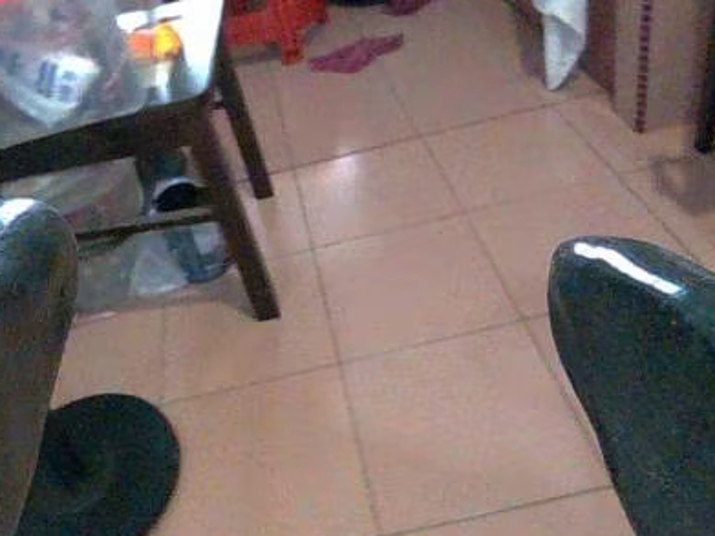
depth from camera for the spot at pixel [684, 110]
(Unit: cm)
Somewhere near 140.2 centimeters.

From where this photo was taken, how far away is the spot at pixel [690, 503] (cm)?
Approximately 8.0 centimeters.

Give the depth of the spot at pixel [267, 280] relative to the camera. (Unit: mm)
I'd say 1170 millimeters.

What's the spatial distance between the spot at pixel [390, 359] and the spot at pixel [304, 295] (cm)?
About 20.4 centimeters apart.

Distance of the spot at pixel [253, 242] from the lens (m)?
Close to 1.115 meters.

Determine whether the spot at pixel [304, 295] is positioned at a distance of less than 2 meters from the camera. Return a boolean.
True

